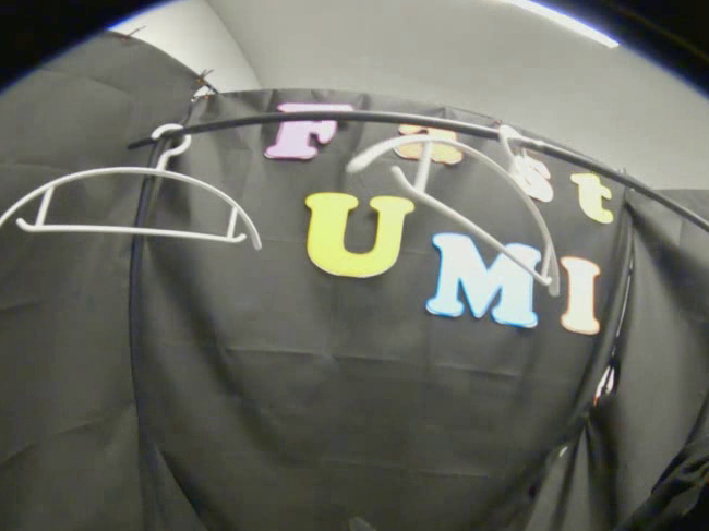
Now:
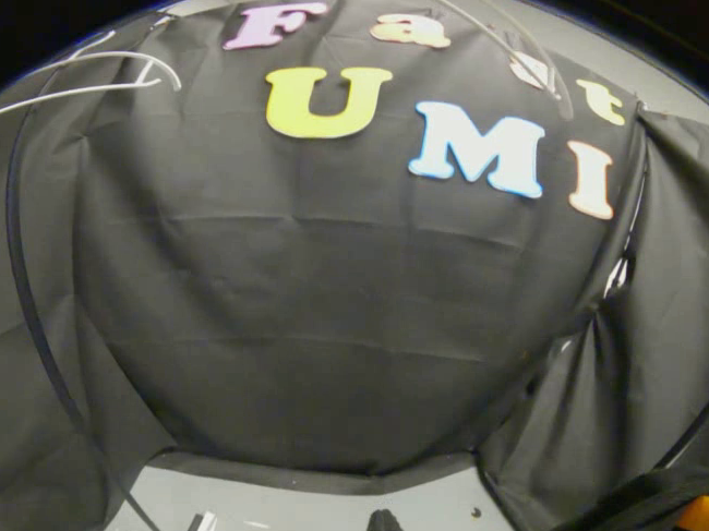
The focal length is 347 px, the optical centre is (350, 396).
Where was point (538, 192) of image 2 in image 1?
[534, 321]
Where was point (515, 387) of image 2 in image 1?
[518, 493]
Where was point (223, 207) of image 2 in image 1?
[273, 343]
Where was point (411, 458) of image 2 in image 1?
out of view
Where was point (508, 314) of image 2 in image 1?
[509, 432]
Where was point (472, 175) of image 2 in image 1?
[479, 311]
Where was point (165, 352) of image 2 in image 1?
[214, 462]
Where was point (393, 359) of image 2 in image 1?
[412, 476]
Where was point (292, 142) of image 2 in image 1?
[330, 279]
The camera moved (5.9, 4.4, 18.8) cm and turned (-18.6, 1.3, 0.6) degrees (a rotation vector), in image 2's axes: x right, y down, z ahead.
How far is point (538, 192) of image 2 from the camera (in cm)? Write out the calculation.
In image 1: (534, 321)
Lens distortion: too large to triangulate
Depth: about 69.2 cm
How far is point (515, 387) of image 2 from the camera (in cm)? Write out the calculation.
In image 1: (518, 493)
Lens distortion: too large to triangulate
Depth: about 111.0 cm
